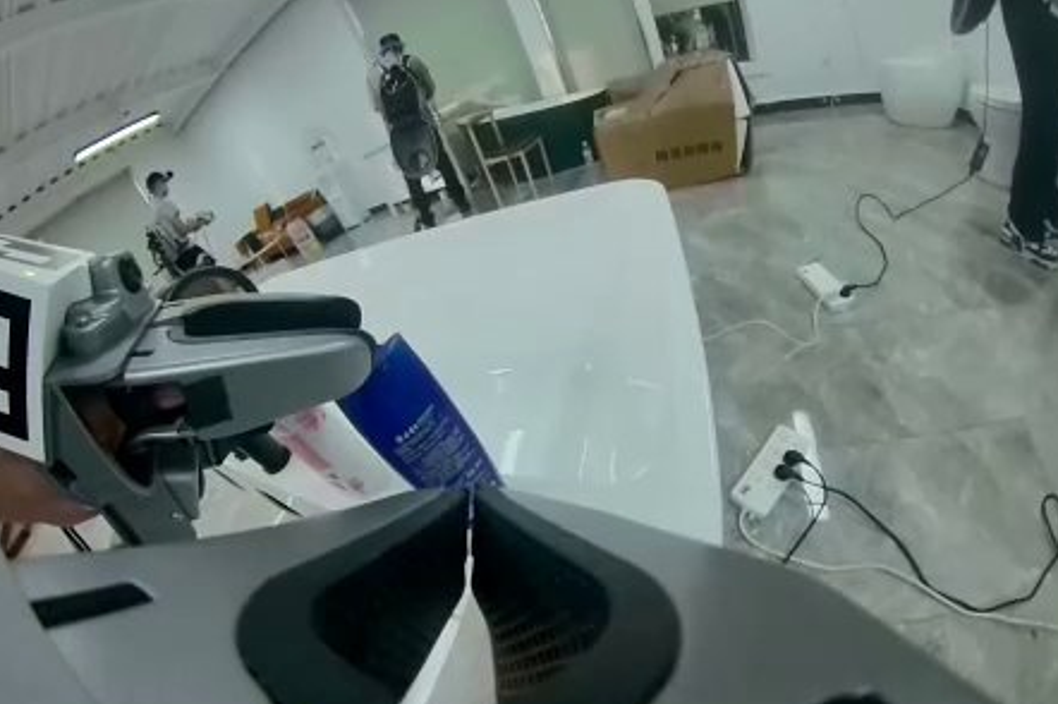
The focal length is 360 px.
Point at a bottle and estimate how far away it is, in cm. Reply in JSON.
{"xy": [412, 408], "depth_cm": 18.0}
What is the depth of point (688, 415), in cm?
28.2
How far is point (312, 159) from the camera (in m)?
3.985
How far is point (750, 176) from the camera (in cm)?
166.1
